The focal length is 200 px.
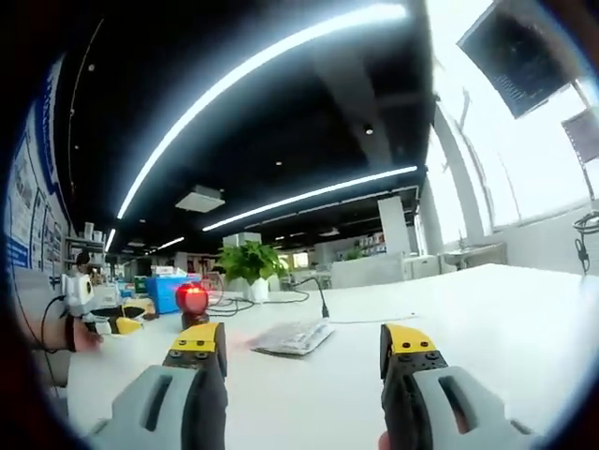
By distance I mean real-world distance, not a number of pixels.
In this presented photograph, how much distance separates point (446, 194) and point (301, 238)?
3.92 meters

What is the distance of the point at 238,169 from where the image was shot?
3291 millimetres

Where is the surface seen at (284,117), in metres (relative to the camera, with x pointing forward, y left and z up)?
(2.314, 0.359, 1.518)

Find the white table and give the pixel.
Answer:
[487, 309]

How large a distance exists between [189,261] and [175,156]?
3.71 meters

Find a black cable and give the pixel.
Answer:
(325, 310)

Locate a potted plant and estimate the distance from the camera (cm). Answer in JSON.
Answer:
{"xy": [248, 267], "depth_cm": 90.6}

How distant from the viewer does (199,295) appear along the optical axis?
436 millimetres

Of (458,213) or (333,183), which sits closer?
(458,213)

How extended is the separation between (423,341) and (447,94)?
8.364 ft

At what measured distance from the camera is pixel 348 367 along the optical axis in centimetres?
23.1

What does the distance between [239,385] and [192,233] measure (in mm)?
6294

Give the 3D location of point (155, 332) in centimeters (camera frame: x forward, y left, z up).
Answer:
(37.3, 43.3, -27.9)

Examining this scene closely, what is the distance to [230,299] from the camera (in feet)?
3.27

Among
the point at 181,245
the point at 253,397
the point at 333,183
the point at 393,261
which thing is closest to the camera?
the point at 253,397

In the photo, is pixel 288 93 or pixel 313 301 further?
pixel 288 93

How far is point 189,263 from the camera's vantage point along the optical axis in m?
5.17

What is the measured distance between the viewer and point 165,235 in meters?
5.21

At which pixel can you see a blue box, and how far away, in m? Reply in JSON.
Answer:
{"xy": [161, 291], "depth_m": 0.583}

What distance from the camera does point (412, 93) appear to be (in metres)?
1.85

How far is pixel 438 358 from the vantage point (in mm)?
58
